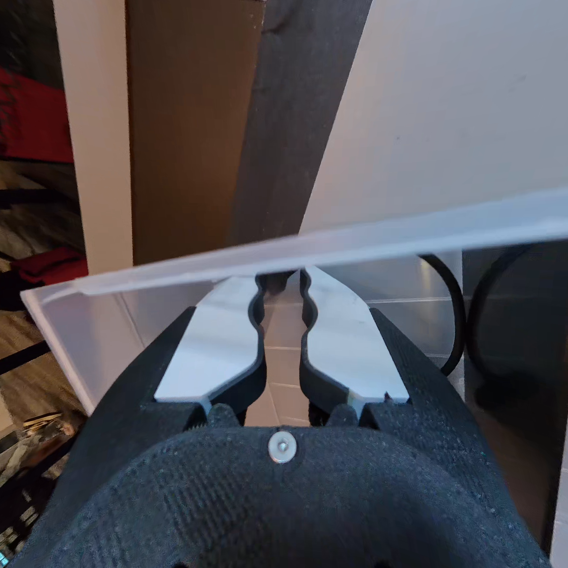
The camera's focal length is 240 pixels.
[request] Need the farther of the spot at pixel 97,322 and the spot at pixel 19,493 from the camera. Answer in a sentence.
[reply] Of the spot at pixel 97,322 and the spot at pixel 19,493, the more distant from the viewpoint is the spot at pixel 19,493.
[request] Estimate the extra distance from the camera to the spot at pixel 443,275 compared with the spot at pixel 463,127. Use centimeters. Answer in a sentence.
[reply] The range offset of the spot at pixel 443,275 beyond the spot at pixel 463,127 is 2.1 cm.
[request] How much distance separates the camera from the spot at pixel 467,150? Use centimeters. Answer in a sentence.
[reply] The distance from the camera to the spot at pixel 467,150 is 10.1 cm.
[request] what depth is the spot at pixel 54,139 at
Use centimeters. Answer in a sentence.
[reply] Measured from the camera, the spot at pixel 54,139 is 105.7 cm away.
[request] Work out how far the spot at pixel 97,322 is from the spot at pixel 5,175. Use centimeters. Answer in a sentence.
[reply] Between the spot at pixel 97,322 and the spot at pixel 5,175, the distance is 227.2 cm.
